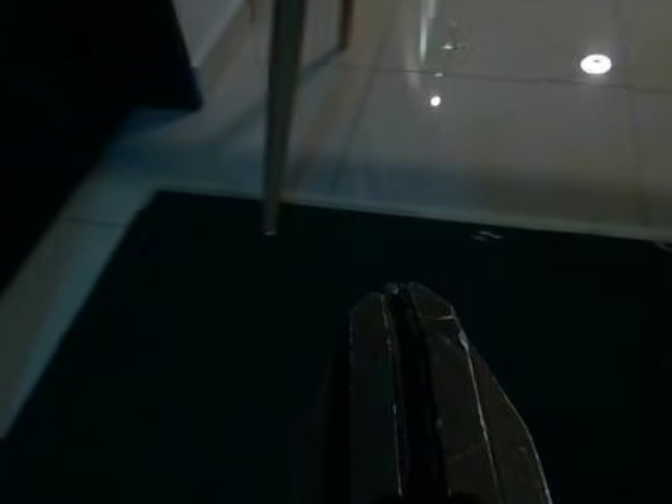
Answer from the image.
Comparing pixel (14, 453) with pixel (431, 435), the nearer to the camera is pixel (431, 435).
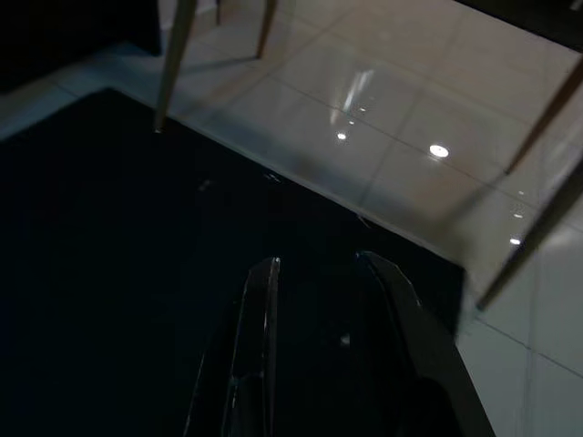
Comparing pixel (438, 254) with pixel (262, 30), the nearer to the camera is pixel (438, 254).
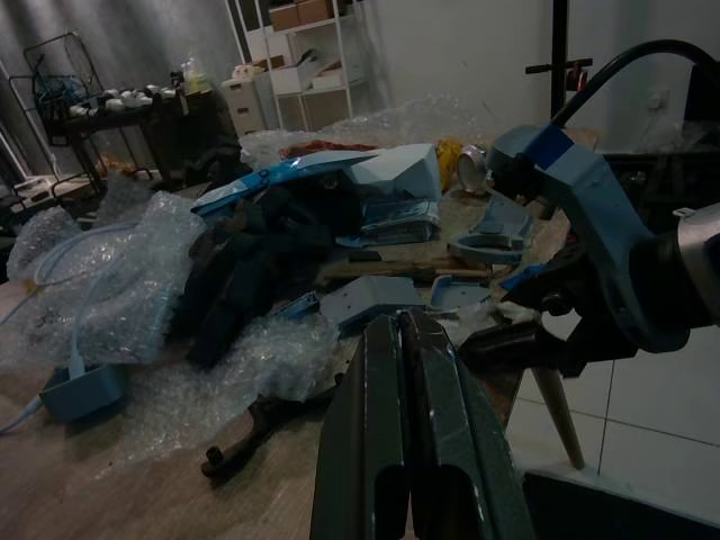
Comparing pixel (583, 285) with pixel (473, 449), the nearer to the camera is pixel (473, 449).
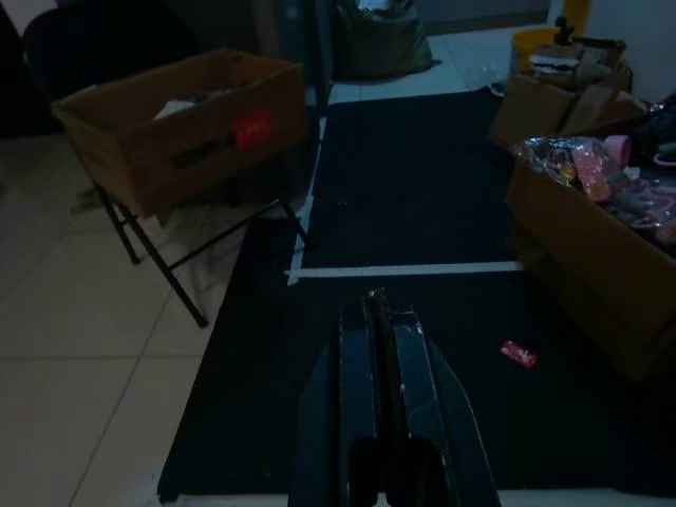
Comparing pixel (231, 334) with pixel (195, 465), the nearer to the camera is pixel (195, 465).
